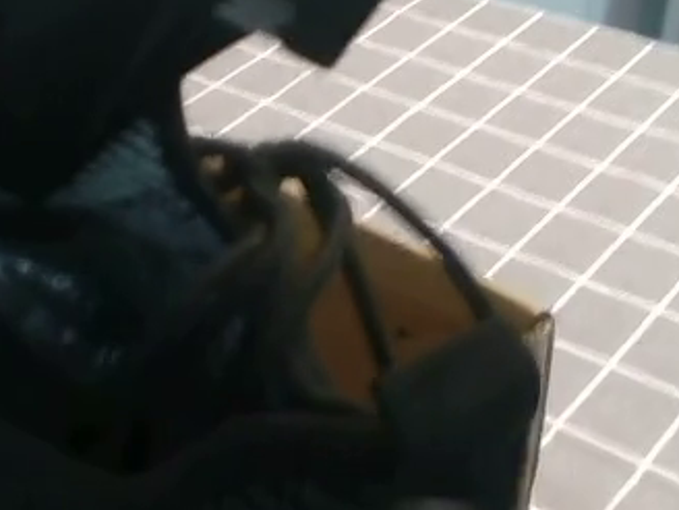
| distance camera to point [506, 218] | 26.1 in. |
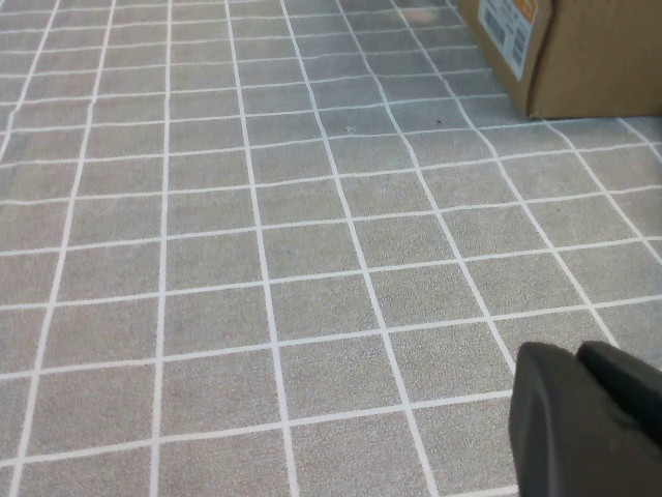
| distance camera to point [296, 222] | 13.0 in. |
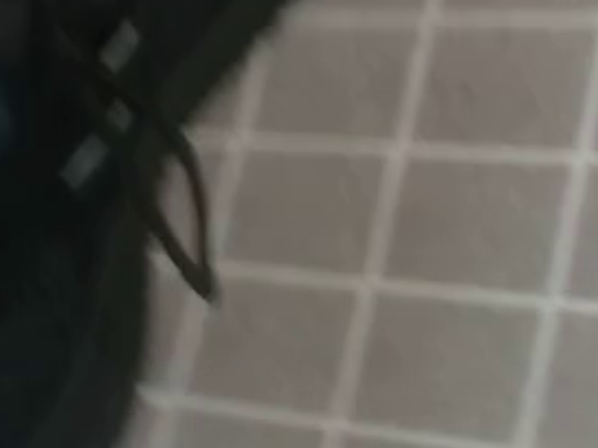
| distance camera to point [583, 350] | 12.7 in. |
